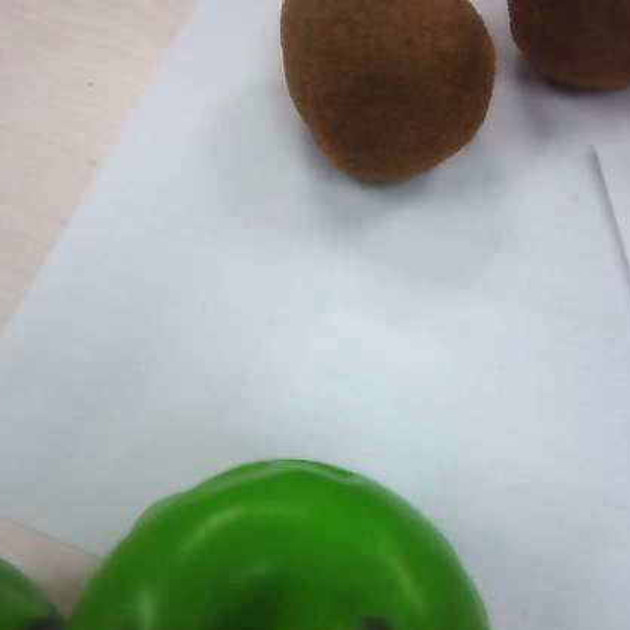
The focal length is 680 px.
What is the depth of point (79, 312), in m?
0.214
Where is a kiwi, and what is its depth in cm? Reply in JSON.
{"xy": [388, 79], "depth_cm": 18.4}
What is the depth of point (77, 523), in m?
0.188
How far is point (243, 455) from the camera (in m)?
0.191
